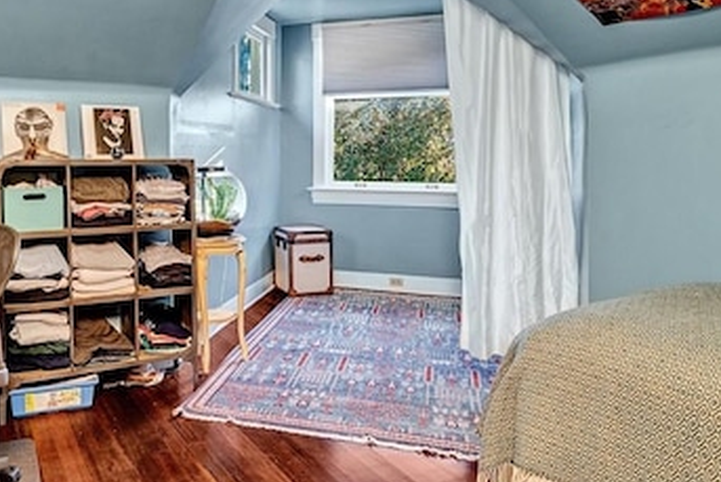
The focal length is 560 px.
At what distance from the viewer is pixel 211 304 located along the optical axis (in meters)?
3.60

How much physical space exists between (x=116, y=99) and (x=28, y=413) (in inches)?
63.2

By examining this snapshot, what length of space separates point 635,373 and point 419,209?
3315 millimetres

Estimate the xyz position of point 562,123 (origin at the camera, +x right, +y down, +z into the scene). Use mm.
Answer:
(967, -609, 3025)

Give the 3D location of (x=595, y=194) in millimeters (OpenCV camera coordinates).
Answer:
(1039, -236, 2861)

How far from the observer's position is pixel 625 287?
2790 mm

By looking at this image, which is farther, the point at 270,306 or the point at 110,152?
the point at 270,306

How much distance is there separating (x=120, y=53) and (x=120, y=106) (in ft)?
1.03

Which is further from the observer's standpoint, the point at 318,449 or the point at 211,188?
the point at 211,188

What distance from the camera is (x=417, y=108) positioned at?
15.5 feet

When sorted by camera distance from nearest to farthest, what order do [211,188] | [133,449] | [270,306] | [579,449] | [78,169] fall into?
[579,449] → [133,449] → [78,169] → [211,188] → [270,306]

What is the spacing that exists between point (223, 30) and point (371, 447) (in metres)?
2.15

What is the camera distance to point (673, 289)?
208 cm

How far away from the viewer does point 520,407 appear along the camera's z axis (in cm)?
171

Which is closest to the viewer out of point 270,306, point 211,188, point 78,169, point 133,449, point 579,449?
point 579,449

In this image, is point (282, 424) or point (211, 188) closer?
point (282, 424)

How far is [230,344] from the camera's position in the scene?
3.38 meters

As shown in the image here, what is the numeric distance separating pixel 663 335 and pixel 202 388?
6.40 feet

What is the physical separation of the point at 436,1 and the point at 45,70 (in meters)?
2.92

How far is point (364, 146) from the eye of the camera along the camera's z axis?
486cm

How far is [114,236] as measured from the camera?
9.02ft

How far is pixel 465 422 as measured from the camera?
8.65 feet

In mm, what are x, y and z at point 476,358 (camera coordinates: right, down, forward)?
(578, 615, 3348)
